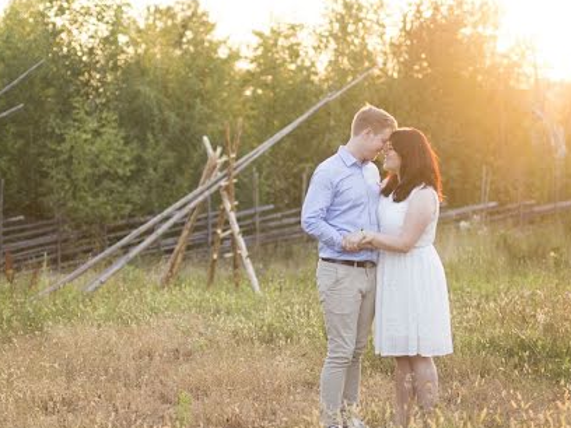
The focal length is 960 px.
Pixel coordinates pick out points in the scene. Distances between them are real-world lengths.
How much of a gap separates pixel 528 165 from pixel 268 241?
8.32 m

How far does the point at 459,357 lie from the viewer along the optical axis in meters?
7.60

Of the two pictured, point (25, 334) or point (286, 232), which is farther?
point (286, 232)

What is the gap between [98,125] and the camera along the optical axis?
19.9 m

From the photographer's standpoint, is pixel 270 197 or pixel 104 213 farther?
pixel 270 197

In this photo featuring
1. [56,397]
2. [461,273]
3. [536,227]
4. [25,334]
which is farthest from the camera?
[536,227]

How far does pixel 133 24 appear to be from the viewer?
2160cm

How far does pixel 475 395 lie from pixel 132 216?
14.9 meters

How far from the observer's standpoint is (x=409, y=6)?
2466cm

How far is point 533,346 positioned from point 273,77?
653 inches

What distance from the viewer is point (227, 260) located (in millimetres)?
18338

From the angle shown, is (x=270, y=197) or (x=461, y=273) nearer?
(x=461, y=273)

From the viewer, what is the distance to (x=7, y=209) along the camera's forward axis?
20535 millimetres

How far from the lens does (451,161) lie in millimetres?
24049

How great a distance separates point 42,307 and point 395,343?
5648 mm

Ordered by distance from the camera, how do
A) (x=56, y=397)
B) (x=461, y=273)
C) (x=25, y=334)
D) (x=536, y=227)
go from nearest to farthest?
(x=56, y=397) → (x=25, y=334) → (x=461, y=273) → (x=536, y=227)

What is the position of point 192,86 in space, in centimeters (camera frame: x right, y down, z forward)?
(-211, -290, 2148)

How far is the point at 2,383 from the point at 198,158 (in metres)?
14.6

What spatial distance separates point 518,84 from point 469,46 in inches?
89.1

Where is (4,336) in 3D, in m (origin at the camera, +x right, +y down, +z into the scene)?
(-2.62, 1.14, 8.86)

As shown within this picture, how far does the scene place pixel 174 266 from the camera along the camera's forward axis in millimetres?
12740

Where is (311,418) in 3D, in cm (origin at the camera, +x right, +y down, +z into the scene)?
(13, 105, 493)

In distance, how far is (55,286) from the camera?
10526 mm
